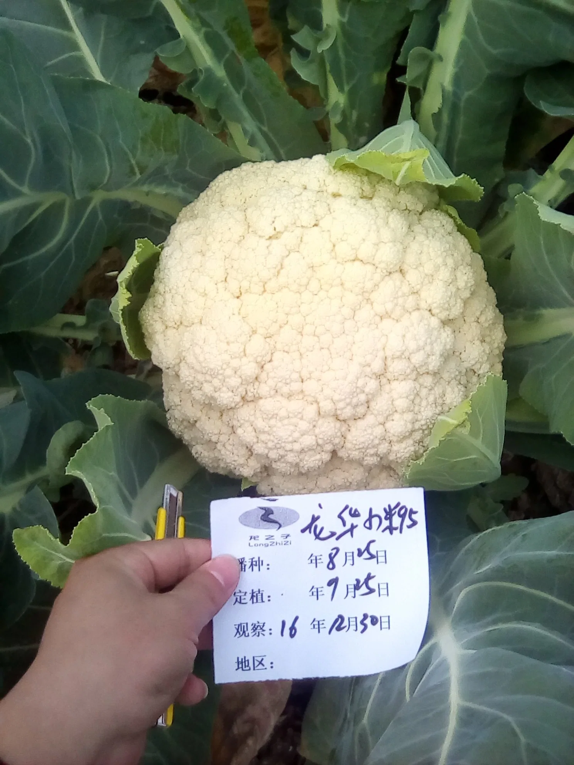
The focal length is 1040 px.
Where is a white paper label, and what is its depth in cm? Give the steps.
Position in the image: (321, 584)
Edge pixels: (214, 624), (426, 546)
Size in the image = √((426 − 214)² + (624 − 546)²) = 226 px
Physical size ≈ 12.3 cm
Depth = focal length × physical size ÷ size in the image = 1040 × 12.3 ÷ 226 = 56.6 cm
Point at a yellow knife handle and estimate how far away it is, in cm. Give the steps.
Position in the image: (161, 534)
Edge pixels: (164, 509), (166, 726)
Size in the image = √((166 − 164)² + (726 − 509)²) = 217 px
Physical size ≈ 11.6 cm
Depth = focal length × physical size ÷ size in the image = 1040 × 11.6 ÷ 217 = 55.6 cm
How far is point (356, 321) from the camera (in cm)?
60.0
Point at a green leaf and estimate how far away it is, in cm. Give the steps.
Position in the image: (125, 487)
Edge pixels: (31, 567), (179, 441)
Size in the image = √((179 − 31)² + (567 − 441)²) = 194 px
Physical size ≈ 11.2 cm
Depth = focal length × physical size ÷ size in the image = 1040 × 11.2 ÷ 194 = 60.0 cm
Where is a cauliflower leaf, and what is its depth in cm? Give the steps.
Position in the image: (408, 162)
Edge pixels: (331, 151), (481, 188)
Size in the image = √((481 − 331)² + (188 − 151)²) = 154 px
Physical size ≈ 8.8 cm
Depth = focal length × physical size ÷ size in the image = 1040 × 8.8 ÷ 154 = 59.4 cm
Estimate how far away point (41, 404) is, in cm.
62.9
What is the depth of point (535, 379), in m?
0.650
